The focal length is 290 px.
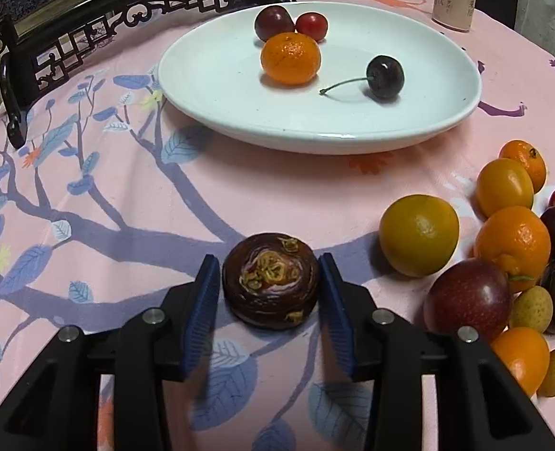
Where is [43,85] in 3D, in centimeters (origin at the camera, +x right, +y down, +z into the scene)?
(-28.9, -16.2, 24.3)

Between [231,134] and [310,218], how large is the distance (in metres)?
0.058

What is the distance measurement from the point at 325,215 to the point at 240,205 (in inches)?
1.74

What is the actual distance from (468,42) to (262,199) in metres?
0.359

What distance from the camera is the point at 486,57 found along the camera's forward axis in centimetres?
24.4

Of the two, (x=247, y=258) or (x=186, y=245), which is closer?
(x=247, y=258)

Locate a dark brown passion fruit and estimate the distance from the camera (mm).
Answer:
[271, 280], 105 mm

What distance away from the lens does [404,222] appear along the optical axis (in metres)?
0.108

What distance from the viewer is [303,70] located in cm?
18.5

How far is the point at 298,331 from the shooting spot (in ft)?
0.378

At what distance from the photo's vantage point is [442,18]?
0.296 meters

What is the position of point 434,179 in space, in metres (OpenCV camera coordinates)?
(0.092, -0.024, 0.152)

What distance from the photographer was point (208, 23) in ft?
0.767

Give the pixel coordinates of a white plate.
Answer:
(219, 107)

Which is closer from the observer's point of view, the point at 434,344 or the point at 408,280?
the point at 434,344

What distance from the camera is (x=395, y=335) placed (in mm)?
73

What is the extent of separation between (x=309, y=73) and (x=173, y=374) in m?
0.197

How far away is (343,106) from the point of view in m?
0.185

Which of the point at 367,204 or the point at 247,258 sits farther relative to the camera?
the point at 367,204
